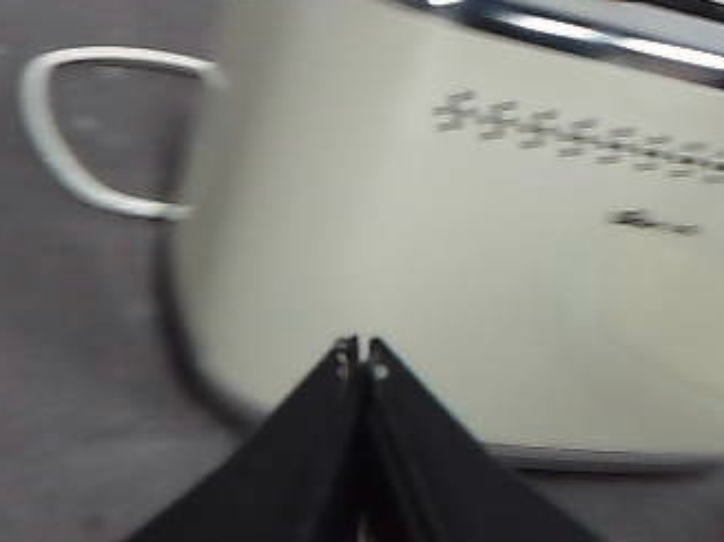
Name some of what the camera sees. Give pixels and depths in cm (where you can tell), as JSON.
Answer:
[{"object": "white cord", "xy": [38, 107]}, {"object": "toaster", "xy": [543, 233], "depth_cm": 31.8}]

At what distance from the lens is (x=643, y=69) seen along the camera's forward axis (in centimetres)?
29.1

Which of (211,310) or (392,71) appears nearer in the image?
(392,71)

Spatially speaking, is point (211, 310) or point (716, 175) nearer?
point (716, 175)

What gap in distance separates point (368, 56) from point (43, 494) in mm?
170

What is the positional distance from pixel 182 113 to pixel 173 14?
0.525 feet

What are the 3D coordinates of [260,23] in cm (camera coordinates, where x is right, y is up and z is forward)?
(-3.2, 7.8, 31.2)

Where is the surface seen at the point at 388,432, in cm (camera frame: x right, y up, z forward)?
(0.3, -1.6, 10.4)

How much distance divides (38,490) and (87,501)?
0.015 meters

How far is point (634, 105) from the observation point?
29.7 cm

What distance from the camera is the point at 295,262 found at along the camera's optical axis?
319mm

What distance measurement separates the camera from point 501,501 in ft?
0.298

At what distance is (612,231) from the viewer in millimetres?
324

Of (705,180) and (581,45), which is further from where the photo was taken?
(705,180)

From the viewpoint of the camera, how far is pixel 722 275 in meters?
0.349

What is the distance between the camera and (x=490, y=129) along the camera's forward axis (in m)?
0.291

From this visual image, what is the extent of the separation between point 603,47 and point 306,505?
0.733 ft

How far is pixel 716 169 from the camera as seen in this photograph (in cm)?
31.9
